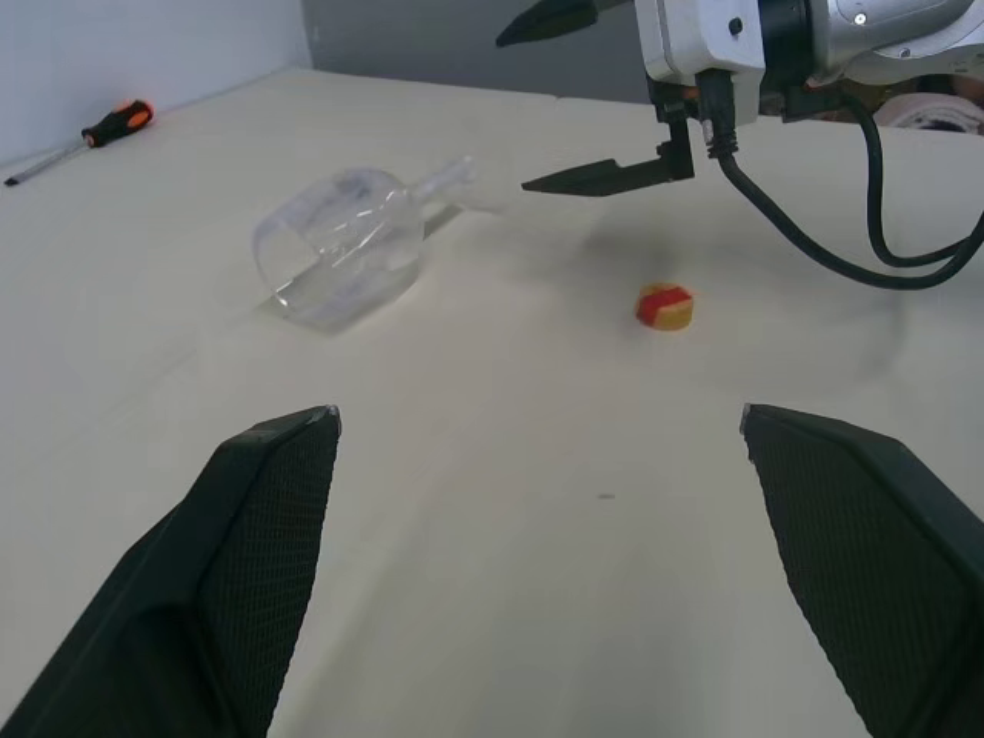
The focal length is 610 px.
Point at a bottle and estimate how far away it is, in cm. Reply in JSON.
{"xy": [340, 249], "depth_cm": 35.9}
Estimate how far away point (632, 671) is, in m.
0.187
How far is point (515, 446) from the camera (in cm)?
26.8
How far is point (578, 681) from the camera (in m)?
0.186
